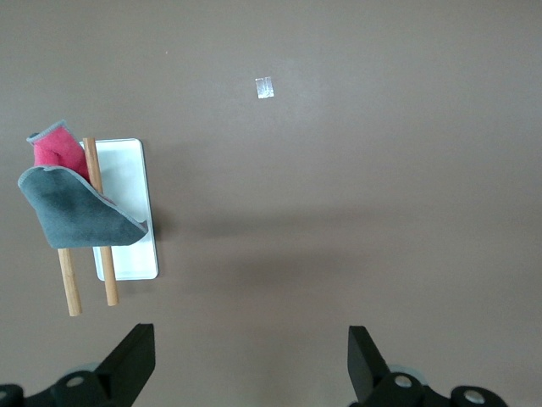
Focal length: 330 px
Looking at this photo, is the point at (182,53) or the point at (94,190) farther from where the picture was taken?
The point at (182,53), it's more distant.
What's the depth to the point at (505,158) (inches)?
20.9 inches.
In this photo, does the point at (401,335) lie less than 10 inches from the point the shot was taken from? (Y/N)
N
For this image, determine the depth of the point at (506,391). Answer in inches.
I'd say 23.8 inches.
The point at (219,38) and the point at (505,158): distance (inches)?
Around 19.5 inches.
